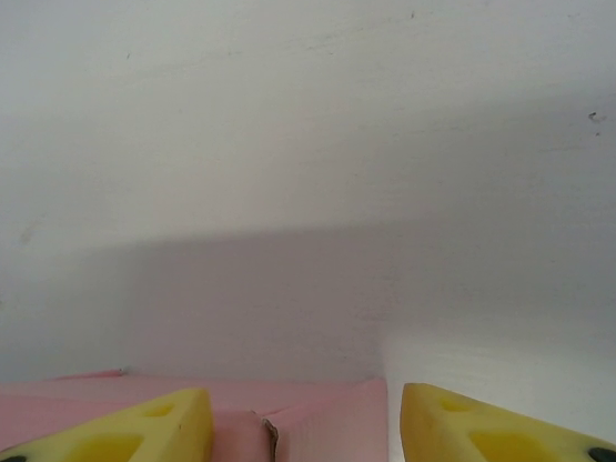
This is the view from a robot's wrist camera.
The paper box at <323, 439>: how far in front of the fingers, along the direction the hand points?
Roughly 0.011 m ahead of the tips.

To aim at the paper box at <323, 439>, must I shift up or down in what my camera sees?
Move down in the image.

